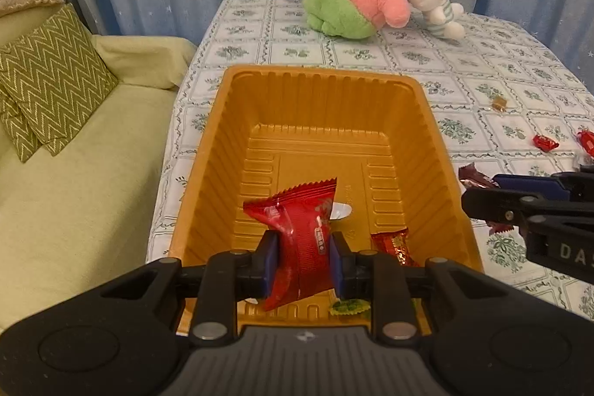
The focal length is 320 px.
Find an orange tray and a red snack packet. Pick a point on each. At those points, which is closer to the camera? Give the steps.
Orange tray: pixel (281, 128), depth ≈ 37.3 cm
Red snack packet: pixel (300, 211), depth ≈ 15.6 cm
Comparison: 15.6 < 37.3
Closer to the camera: red snack packet
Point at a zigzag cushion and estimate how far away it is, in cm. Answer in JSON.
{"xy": [52, 72], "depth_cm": 74.1}
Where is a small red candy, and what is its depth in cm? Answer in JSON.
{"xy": [541, 142], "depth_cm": 36.7}
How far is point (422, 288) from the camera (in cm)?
9.1
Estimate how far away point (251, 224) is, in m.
0.288
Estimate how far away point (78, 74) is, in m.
0.832
